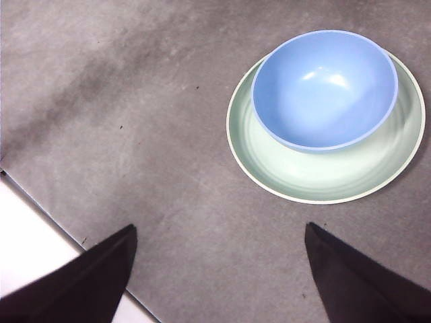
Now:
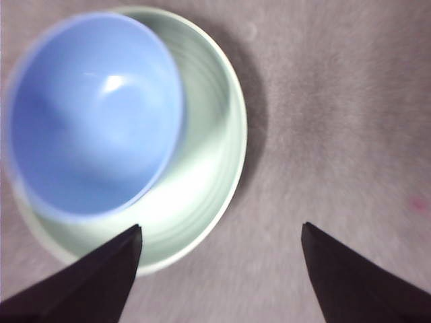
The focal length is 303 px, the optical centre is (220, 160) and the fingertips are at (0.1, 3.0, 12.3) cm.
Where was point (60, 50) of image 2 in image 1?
[308, 46]
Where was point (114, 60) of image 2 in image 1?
[342, 66]
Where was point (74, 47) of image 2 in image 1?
[320, 47]
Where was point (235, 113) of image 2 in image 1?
[408, 132]
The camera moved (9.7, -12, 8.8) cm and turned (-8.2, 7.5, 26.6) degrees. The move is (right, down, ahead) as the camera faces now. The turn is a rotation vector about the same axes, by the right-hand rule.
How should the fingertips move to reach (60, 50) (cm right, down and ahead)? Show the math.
Same point in image 1: (308, 46)
Lens distortion: small
Corrected for the turn = (308, 46) rotated by (8.2, -7.5, -26.6) degrees = (199, -23)
Parallax in x = 199 - 60 = 139 px
Pixels from centre = 199 - 220 = -21 px
Depth = (focal length × move right - pixels from centre × move ahead) / parallax = (303 × 9.7 - (-21) × 8.8) / 139 = (2939.1 - (-184.8)) / 139 = 3123.9 / 139 = 22.5 cm
Right of the camera = (x - centre x) × depth / focal length = (60 - 220) × 22.5 / 303 = -11.9 cm
Down from the camera = (y - centre y) × depth / focal length = (50 - 160) × 22.5 / 303 = -8.2 cm
From the fingertips = (right, down, depth) - fingertips = (-11.9, -8.2, 22.5) - (0.1, 3.0, 12.3) = (-12.0, -11.2, 10.2) cm
Between the fingers? no
